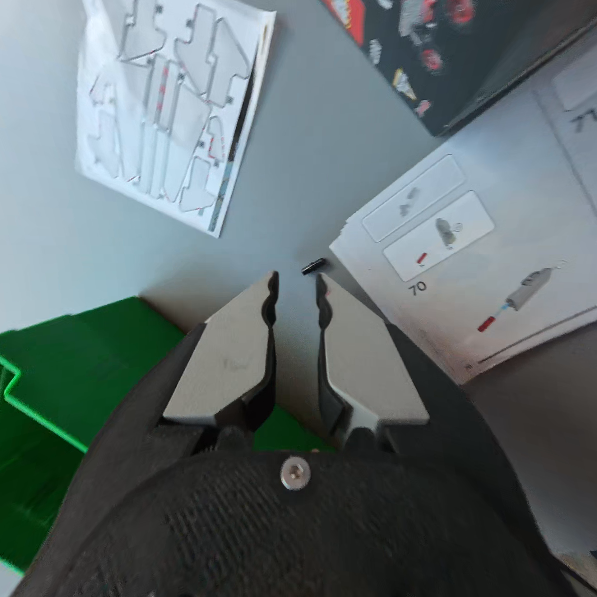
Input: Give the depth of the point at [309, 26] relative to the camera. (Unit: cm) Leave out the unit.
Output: 12.3
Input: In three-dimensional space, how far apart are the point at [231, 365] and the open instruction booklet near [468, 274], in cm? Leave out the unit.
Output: 14.3
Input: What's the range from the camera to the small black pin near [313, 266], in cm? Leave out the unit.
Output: 16.3
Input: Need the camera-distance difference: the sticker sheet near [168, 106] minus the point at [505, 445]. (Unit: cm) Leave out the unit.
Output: -3.8
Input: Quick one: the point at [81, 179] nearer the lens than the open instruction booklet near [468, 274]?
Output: no
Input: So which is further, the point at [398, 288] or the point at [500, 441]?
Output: point at [500, 441]
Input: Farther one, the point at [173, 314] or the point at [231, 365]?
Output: point at [173, 314]
